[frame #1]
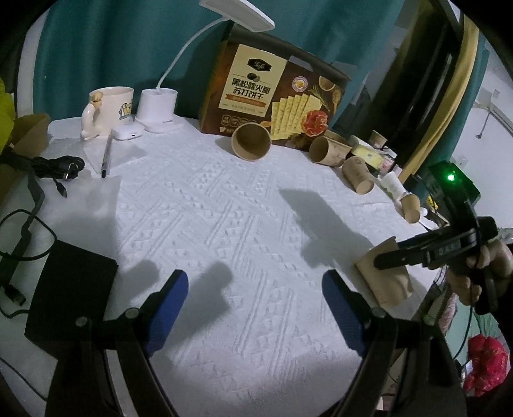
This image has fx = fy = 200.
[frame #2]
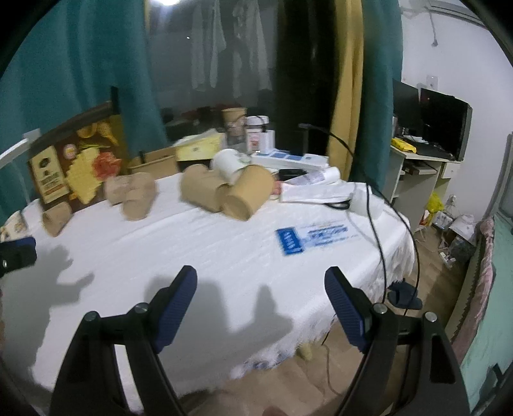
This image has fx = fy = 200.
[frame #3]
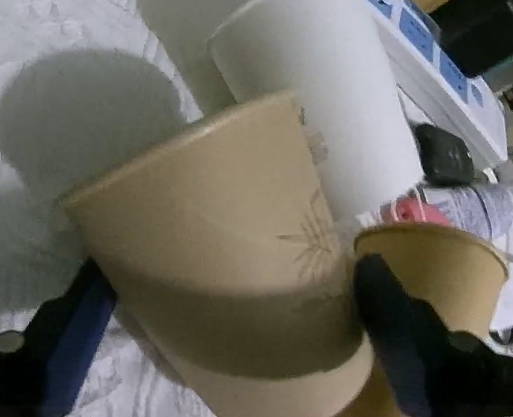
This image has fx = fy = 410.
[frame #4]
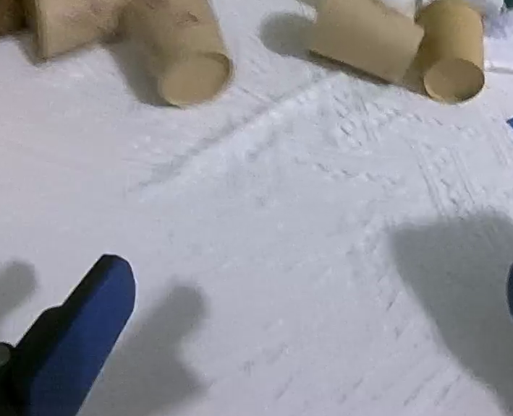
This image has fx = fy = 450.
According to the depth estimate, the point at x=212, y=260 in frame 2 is 10.1 inches from the camera.
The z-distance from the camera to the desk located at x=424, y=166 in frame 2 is 32.2 inches.
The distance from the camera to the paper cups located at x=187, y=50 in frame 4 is 11.1 inches.
